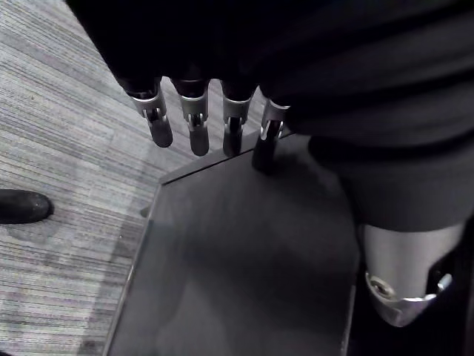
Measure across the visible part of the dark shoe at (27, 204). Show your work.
True size: about 6.4 cm
Edge pixels: (27, 190), (27, 222)
Size in the image = 222 - 190 = 32 px
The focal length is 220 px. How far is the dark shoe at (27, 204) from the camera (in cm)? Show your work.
Depth = focal length * true size / size in the image = 220 * 6.4 / 32 = 44.0 cm
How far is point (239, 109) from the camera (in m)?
0.14
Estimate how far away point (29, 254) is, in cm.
45.6
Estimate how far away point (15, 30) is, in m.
0.46
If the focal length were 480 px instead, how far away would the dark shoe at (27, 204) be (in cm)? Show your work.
Depth = focal length * true size / size in the image = 480 * 6.4 / 32 = 96.0 cm
